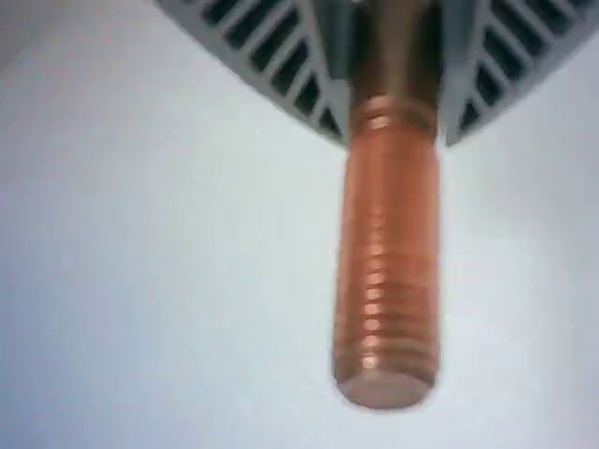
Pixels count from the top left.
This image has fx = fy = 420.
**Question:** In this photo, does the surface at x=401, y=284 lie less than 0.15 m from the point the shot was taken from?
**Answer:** Yes.

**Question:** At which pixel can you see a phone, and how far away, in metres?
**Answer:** I'd need a view that shows the phone, and this one doesn't.

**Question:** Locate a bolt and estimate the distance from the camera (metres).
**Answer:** x=388, y=282, 0.06 m

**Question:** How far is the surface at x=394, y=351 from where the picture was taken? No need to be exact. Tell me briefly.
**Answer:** The estimated depth of the surface at x=394, y=351 from the camera is 0.06 m.

